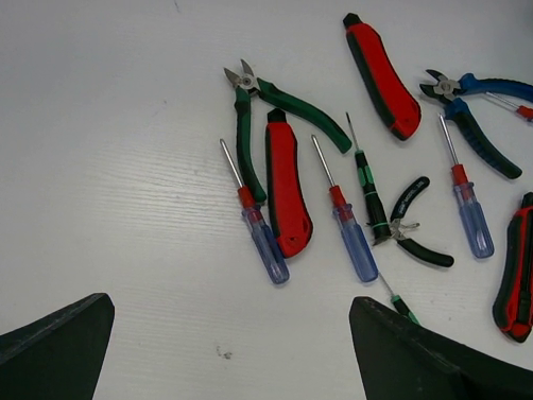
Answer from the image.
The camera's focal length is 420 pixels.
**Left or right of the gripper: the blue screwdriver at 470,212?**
Right

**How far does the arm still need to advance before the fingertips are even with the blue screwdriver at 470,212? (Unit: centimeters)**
23.0 cm

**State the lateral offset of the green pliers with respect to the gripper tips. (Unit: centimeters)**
Right 0.5 cm

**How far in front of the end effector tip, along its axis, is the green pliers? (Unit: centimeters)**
32.8 cm

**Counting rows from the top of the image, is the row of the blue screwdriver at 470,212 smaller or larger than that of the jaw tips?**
Smaller

